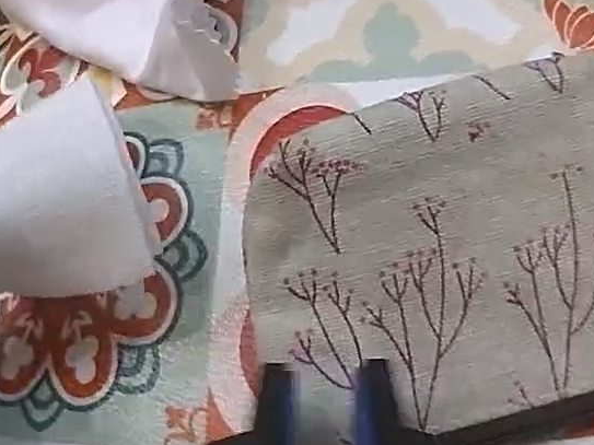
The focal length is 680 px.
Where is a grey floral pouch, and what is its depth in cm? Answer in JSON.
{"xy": [486, 241], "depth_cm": 13.6}
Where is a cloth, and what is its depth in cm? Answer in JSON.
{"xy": [27, 208], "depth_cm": 13.0}
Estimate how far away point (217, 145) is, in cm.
18.3
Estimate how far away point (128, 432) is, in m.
0.150
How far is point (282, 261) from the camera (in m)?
0.142
